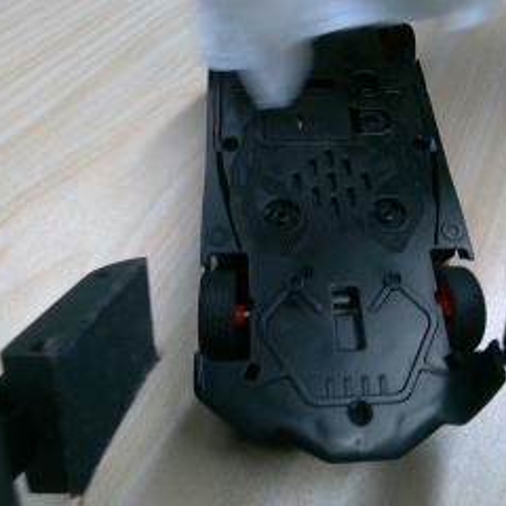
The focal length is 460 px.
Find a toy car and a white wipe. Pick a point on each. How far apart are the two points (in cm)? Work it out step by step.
Toy car: pixel (340, 363), depth ≈ 8.8 cm
White wipe: pixel (260, 32), depth ≈ 10.2 cm
Difference across the image ≈ 7.2 cm
Depth difference = 10.2 - 8.8 = 1.4 cm
Straight-line distance = √(difference across the image² + depth difference²) = √(7.2² + 1.4²) = 7.3 cm
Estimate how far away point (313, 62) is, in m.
0.133
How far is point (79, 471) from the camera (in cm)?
6.6
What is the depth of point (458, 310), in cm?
9.2
